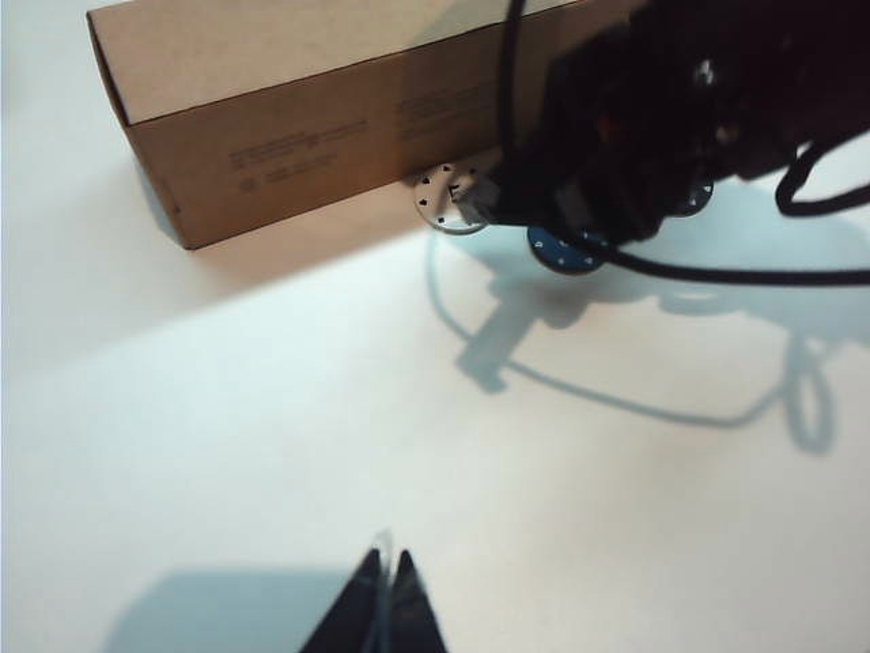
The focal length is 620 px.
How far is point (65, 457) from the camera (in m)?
0.213
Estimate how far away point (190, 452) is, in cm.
21.7
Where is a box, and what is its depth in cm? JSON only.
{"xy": [264, 112], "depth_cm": 21.7}
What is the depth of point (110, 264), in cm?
24.9
